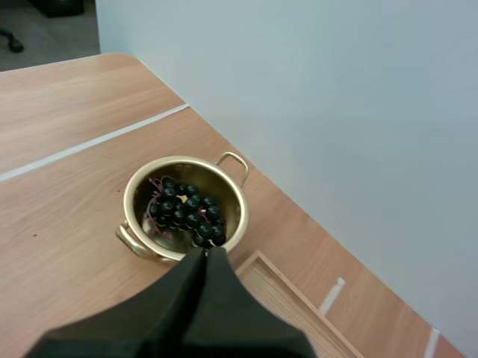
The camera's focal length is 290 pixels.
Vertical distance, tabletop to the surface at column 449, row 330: 0.019 metres.
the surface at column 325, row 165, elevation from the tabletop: 0.109 metres.
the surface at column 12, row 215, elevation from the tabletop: 0.000 metres.
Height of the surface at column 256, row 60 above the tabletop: 0.179 metres.
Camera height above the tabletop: 0.393 metres.
